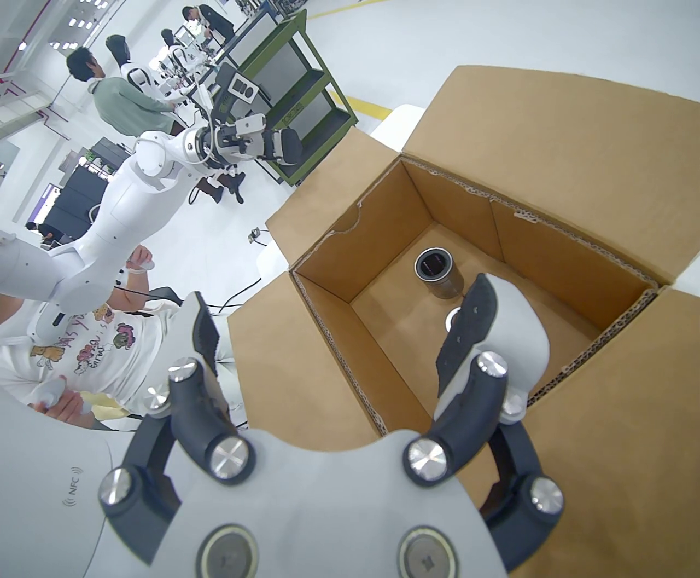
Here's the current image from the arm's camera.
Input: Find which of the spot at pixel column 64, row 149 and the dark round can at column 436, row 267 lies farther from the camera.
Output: spot at pixel column 64, row 149
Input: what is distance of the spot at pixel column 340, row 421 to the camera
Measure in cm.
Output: 25
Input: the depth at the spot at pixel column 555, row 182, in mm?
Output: 209
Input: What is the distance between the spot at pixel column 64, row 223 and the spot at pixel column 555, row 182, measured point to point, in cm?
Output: 569
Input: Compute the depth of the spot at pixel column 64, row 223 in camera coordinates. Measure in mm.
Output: 3719
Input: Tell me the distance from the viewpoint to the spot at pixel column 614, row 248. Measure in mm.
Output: 174
